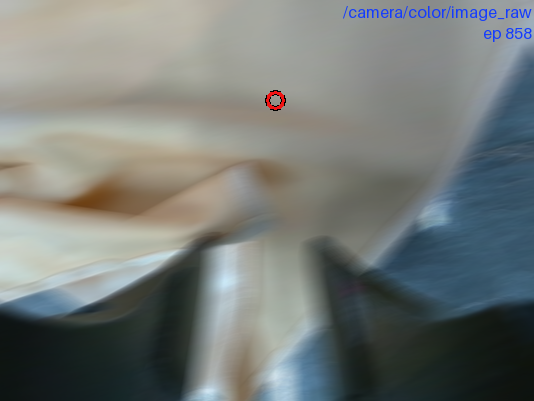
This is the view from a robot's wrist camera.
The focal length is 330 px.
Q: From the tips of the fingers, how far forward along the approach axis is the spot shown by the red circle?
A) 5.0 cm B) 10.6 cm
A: A
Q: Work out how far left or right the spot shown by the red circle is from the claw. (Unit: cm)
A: Right: 0.7 cm
